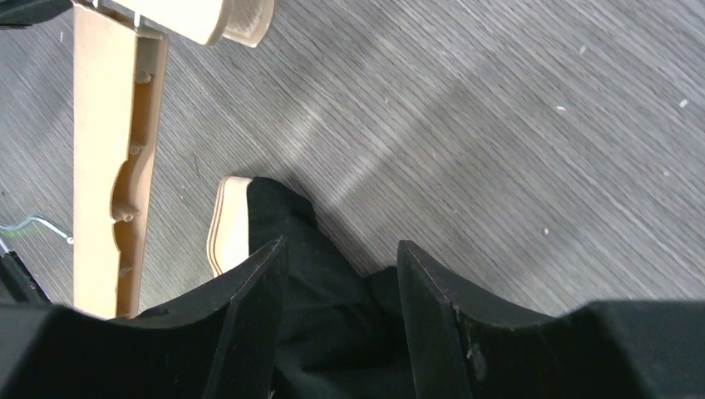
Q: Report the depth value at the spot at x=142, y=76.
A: 105 millimetres
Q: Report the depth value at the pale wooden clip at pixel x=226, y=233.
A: 219 millimetres
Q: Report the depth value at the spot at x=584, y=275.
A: 160 millimetres
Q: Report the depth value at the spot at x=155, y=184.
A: 236 millimetres
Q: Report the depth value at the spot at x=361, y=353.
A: 180 millimetres
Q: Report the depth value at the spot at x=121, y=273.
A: 140 millimetres
